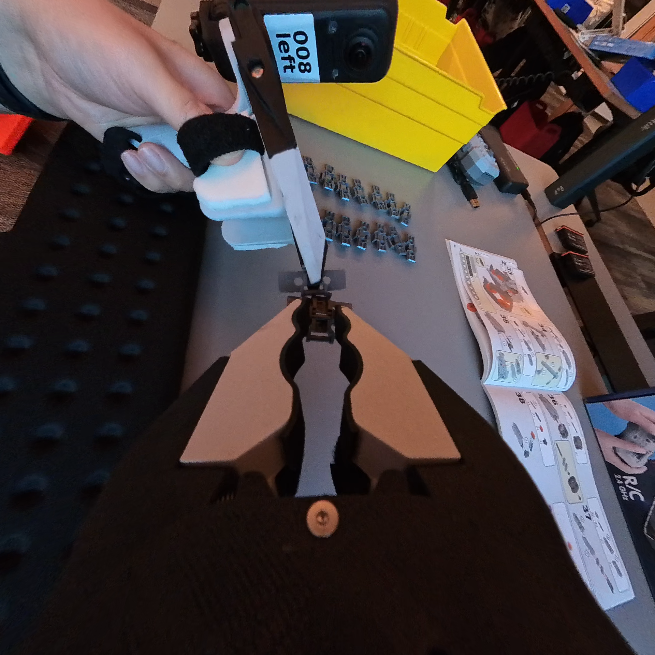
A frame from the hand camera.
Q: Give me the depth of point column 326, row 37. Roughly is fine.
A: roughly 17 centimeters
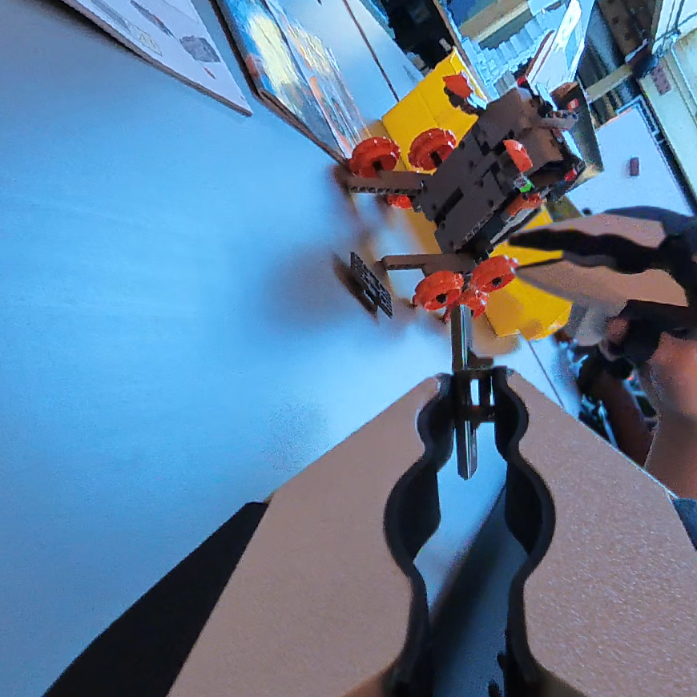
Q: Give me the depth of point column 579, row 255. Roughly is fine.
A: roughly 38 centimeters
